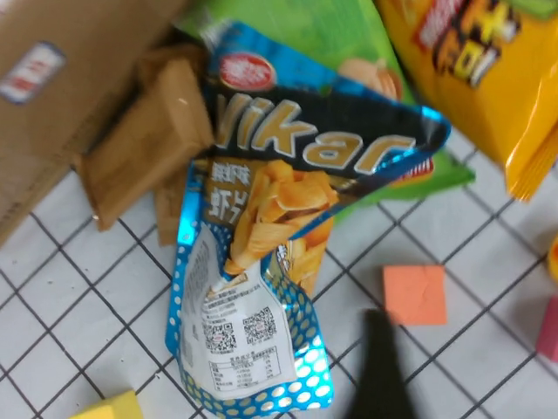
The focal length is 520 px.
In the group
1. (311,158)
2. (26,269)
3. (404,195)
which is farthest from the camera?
(26,269)

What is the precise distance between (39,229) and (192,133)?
18.1cm

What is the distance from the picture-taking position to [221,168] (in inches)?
12.55

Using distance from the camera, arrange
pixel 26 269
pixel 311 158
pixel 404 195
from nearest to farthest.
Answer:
1. pixel 311 158
2. pixel 404 195
3. pixel 26 269

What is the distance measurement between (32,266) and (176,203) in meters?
0.141

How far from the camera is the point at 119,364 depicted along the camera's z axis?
16.06 inches

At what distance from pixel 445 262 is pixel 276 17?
0.654 ft

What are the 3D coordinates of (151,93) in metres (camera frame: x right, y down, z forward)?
(-0.082, -0.081, 0.349)

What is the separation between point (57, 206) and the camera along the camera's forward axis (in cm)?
42.8

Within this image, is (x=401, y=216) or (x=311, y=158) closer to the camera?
(x=311, y=158)

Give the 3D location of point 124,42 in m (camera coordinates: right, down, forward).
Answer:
(-0.101, -0.116, 0.352)

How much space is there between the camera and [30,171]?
378 mm

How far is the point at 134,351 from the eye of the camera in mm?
406

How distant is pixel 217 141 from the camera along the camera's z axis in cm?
32.4

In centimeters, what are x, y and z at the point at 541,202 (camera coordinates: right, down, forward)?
(18.2, -1.0, 36.3)

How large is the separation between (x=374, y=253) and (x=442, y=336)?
72 mm

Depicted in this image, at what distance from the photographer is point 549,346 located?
1.116 ft

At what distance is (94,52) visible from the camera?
1.105ft

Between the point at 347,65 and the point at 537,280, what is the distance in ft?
0.638

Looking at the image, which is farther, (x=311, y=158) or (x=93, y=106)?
(x=93, y=106)

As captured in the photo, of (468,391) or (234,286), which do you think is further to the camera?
(468,391)

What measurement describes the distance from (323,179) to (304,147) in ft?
0.077

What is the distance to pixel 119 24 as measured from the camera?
33.6 cm
